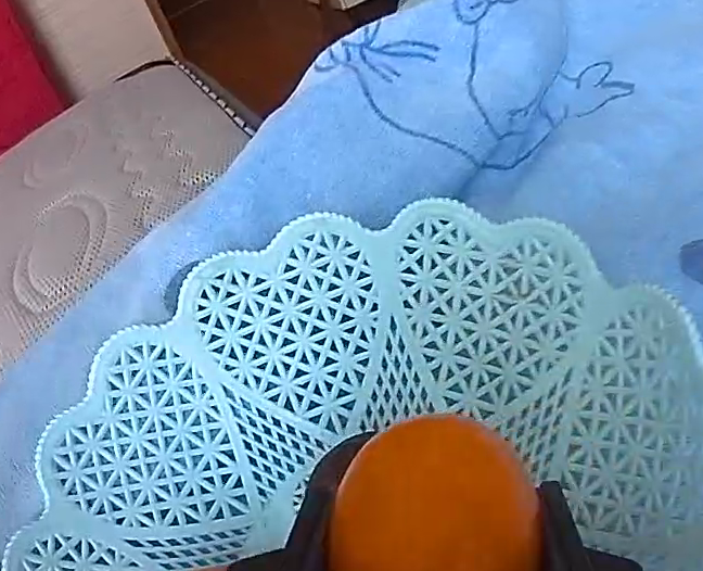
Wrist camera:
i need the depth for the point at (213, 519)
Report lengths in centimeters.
around 22.0cm
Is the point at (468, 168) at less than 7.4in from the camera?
no
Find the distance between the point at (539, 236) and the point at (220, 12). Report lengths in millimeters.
around 4467mm
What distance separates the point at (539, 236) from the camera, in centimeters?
around 19.2cm
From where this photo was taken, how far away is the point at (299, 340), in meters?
around 0.236m
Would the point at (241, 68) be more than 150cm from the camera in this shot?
yes
